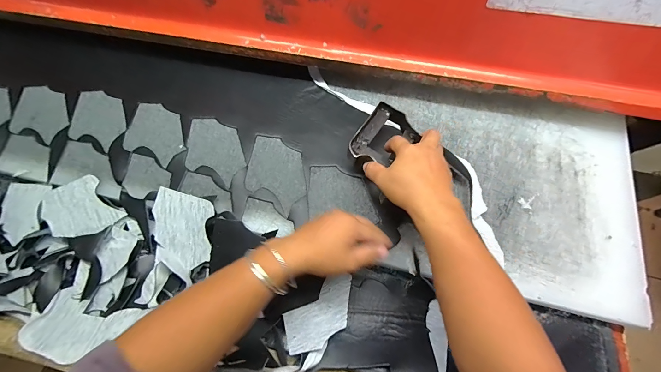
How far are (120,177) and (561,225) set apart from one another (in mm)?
694

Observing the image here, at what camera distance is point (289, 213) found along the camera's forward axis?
1.511 ft

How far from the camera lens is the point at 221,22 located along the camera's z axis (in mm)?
487

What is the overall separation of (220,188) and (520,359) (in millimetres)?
437

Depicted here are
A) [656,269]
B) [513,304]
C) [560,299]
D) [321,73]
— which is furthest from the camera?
[656,269]

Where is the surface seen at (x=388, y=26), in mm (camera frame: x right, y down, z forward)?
(85, -233, 436)

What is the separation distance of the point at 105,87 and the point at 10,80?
18.9 cm

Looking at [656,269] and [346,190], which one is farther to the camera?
[656,269]

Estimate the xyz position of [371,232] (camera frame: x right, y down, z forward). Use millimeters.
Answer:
(51, 58, 371)

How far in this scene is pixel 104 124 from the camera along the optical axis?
0.523 metres

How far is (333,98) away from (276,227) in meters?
0.253

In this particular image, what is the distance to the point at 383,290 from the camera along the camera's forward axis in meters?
0.454

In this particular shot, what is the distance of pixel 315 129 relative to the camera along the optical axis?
511mm

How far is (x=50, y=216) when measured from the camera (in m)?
0.476

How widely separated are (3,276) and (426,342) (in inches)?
24.27

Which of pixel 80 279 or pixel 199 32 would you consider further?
pixel 199 32

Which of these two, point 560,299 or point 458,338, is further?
point 560,299

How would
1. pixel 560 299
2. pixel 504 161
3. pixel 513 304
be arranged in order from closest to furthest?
pixel 513 304, pixel 560 299, pixel 504 161

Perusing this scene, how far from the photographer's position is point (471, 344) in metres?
0.299

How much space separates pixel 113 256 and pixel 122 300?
0.076 m

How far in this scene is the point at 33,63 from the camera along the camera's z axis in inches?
22.79

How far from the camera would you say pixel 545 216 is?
0.449 meters

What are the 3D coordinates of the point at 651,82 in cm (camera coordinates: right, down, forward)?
(44.9, -14.5, 41.6)
